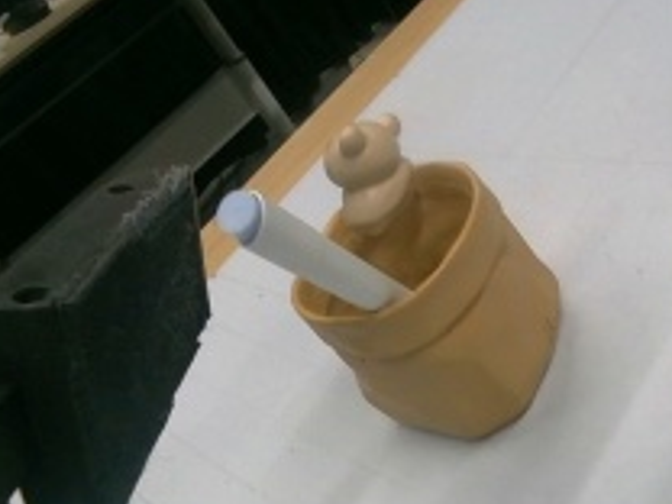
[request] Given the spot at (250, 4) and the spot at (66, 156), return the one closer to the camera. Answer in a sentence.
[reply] The spot at (66, 156) is closest.
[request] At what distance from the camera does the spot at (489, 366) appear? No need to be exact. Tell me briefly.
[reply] Close to 0.2 m.
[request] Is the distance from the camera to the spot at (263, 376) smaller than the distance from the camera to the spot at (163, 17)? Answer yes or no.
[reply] Yes.
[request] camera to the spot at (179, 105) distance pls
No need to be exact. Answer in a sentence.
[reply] It's 1.8 m away.
